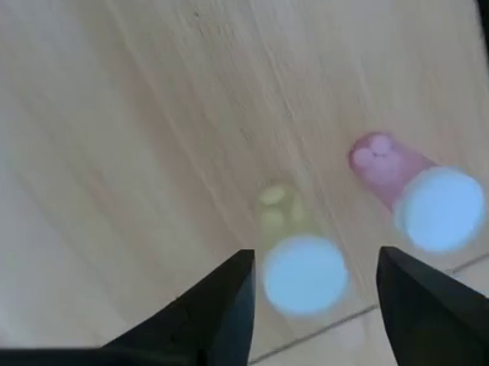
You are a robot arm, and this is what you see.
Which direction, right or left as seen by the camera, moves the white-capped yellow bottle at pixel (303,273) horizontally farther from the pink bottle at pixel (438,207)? left
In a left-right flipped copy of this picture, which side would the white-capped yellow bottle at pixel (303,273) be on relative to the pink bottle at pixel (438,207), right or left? right
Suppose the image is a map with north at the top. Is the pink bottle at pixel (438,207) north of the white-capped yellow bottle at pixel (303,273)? yes
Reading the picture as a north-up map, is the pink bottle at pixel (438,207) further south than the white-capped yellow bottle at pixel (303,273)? no
